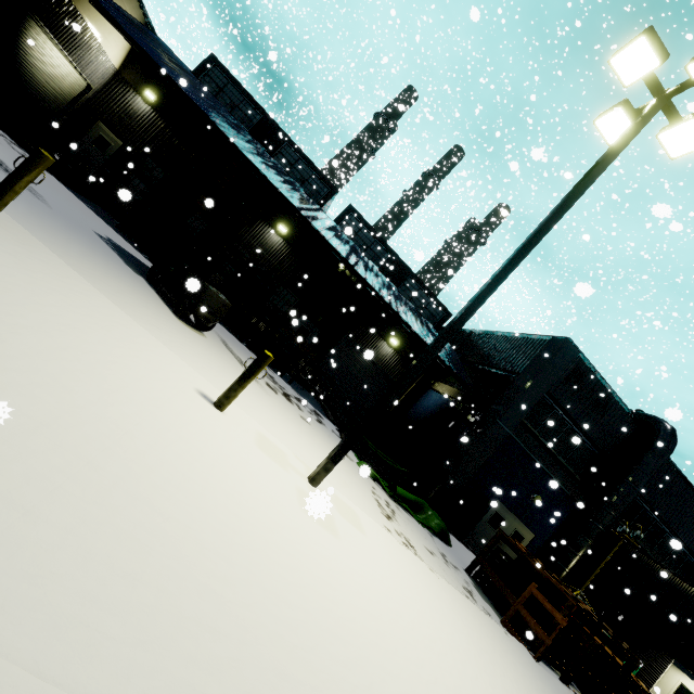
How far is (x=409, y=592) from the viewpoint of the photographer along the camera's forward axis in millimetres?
5285

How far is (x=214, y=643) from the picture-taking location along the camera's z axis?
2.11 metres

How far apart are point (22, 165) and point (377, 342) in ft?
60.6

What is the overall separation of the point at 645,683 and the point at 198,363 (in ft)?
62.0

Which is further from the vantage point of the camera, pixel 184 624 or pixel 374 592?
pixel 374 592

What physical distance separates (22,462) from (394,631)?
13.1 feet

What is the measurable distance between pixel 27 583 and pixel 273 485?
3.21 metres

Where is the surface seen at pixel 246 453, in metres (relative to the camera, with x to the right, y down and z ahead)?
(-1.41, 1.50, 4.88)

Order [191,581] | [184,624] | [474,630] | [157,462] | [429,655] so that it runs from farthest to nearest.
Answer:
1. [474,630]
2. [429,655]
3. [157,462]
4. [191,581]
5. [184,624]

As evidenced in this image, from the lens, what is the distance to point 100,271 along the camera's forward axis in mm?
7266

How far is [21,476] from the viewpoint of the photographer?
80.0 inches

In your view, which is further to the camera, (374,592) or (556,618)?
(556,618)

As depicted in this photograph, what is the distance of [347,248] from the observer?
1739 cm

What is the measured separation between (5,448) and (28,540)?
0.66m

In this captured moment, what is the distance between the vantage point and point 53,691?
137 cm

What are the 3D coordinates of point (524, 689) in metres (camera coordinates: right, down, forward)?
(2.92, 5.64, 5.72)

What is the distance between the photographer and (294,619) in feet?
9.25

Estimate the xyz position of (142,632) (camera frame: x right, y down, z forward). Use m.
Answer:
(-1.08, 1.51, 1.83)

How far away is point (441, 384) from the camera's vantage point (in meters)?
21.8

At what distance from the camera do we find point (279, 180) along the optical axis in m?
15.8

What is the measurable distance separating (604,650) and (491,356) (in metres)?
13.0

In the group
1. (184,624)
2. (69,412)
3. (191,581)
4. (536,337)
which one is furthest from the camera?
(536,337)
